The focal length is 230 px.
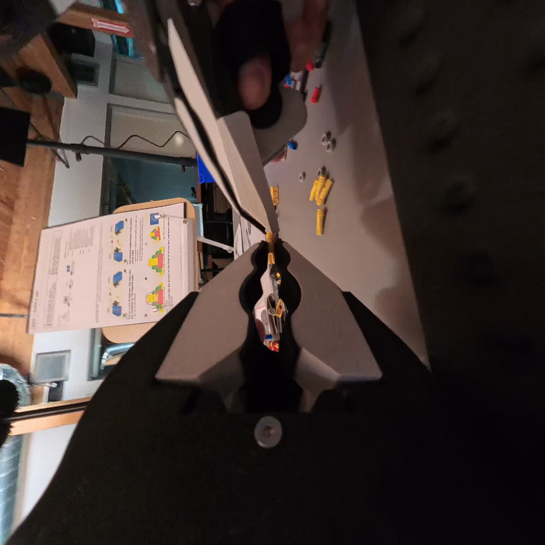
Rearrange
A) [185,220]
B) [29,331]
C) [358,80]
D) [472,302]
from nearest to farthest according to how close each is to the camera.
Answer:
[472,302]
[358,80]
[185,220]
[29,331]

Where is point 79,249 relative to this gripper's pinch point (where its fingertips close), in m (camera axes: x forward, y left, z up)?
(0.441, 0.502, 0.045)

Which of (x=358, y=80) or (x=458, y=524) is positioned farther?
(x=358, y=80)

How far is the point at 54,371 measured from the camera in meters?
3.123

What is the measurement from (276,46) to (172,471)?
15.6 cm

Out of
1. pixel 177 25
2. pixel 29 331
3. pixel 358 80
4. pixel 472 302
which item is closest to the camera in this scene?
pixel 472 302

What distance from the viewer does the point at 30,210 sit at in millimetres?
3403

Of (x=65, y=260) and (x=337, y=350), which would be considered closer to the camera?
(x=337, y=350)

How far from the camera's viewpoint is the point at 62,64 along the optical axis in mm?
3614

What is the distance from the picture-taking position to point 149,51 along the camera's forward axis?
12.8 cm

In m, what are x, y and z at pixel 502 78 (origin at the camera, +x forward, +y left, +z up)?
(0.056, -0.056, 0.048)

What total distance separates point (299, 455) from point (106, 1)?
6.899m

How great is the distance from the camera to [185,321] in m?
0.082

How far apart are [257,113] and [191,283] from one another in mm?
447

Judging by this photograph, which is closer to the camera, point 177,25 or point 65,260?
point 177,25

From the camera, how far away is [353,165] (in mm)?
145

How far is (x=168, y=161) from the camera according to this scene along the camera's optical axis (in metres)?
0.777

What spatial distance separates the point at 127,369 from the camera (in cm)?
6.6

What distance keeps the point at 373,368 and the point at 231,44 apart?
0.140 m

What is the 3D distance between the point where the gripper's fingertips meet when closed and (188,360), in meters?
0.097

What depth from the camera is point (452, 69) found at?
0.220ft

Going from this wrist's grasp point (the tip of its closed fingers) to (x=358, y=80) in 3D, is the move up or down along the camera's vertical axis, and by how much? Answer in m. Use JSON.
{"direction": "up", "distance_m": 0.102}

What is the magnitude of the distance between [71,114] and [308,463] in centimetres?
588.4

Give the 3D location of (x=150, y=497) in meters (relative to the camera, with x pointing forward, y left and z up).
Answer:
(0.041, 0.022, -0.040)

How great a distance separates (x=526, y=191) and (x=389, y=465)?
67 millimetres

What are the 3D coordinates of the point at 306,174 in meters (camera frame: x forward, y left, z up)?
(0.213, -0.031, 0.091)

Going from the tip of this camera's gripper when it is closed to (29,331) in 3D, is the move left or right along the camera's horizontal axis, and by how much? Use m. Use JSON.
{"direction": "left", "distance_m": 0.615}
